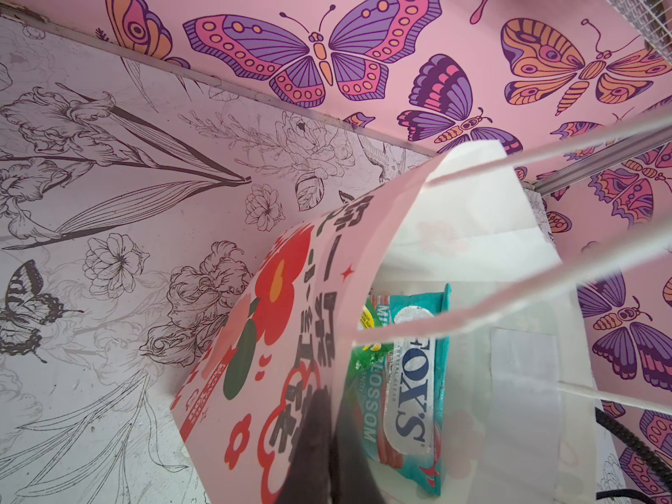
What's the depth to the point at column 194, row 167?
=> 35.8 centimeters.
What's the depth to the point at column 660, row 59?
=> 47.4 centimeters.
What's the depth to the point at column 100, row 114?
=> 32.2 centimeters.
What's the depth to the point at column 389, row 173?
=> 52.5 centimeters.
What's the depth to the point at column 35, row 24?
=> 32.0 centimeters.
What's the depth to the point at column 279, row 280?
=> 17.0 centimeters.
